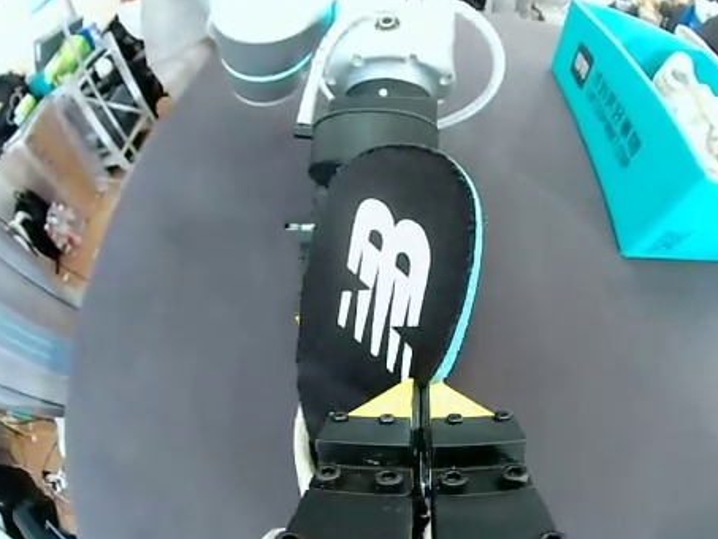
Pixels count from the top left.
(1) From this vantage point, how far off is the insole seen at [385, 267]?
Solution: 12.7 cm
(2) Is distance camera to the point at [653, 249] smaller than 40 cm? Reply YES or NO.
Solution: YES
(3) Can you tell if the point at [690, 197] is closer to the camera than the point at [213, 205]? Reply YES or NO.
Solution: YES
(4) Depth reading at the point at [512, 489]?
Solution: 6.0 cm
